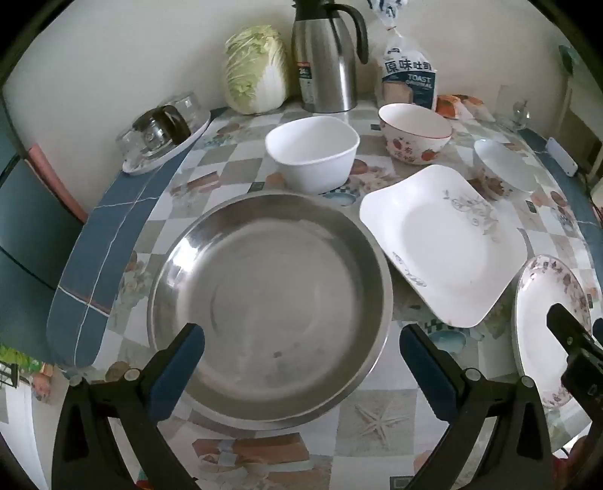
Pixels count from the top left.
Estimate depth: the surface at (158, 279). Measure in inches. Answer in JSON.
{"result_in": 8.5}
Is the surface at (140, 313) set back farther from the camera than the surface at (187, 423)? Answer in JSON.
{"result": true}
how about the surface at (312, 310), is it farther than 20 inches from the camera
Answer in JSON.
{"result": false}
How far apart are the surface at (346, 278) and the surface at (175, 148) in real space, point to point (inches)? Answer in JSON.
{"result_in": 17.8}
Report the depth value at the surface at (346, 278). Measure in inches. Answer in JSON.
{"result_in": 8.7}
closest to cam between the surface at (222, 175) and the surface at (175, 148)? Answer in JSON.
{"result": "surface at (222, 175)"}
